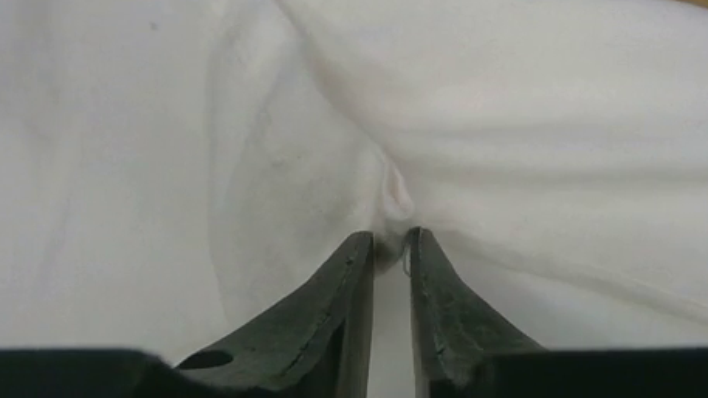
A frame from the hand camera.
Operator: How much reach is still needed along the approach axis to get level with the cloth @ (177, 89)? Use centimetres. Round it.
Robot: 5 cm in the pointing direction.
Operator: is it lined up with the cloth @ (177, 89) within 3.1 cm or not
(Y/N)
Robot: N
